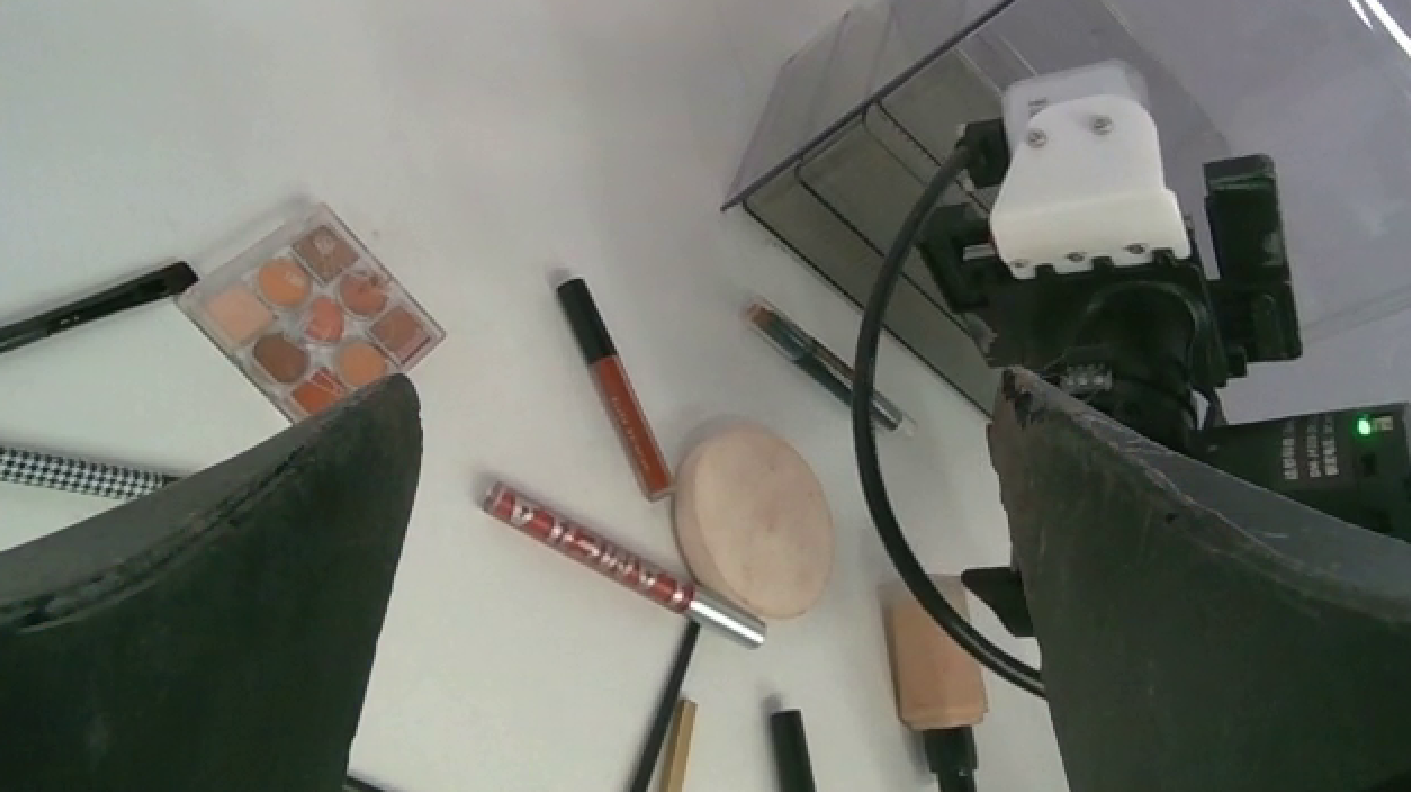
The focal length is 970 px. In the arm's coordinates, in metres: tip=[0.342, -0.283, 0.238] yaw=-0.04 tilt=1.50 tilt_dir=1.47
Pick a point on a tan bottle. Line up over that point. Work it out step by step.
Tan bottle: at (937, 671)
Spot straight below the gripper: (242, 661)
Gap right in the image ~ 0.301 m
Gap up in the image ~ 0.034 m
Image right, in the arm's axes = (cos(yaw), sin(yaw)) = (cos(-0.04), sin(-0.04)) = (0.999, -0.040)
Image up, in the arm's axes = (-sin(yaw), cos(yaw)) = (0.040, 0.999)
Move = gap right * image right + gap up * image up = 0.301 * (0.999, -0.040) + 0.034 * (0.040, 0.999) = (0.302, 0.022) m
Target = tip + move = (0.342, -0.283) + (0.302, 0.022) = (0.644, -0.261) m
Length of the move = sqrt(0.302**2 + 0.022**2) = 0.303 m
Lined up to begin with (within 0.02 m)? 0.303 >= 0.02, so no
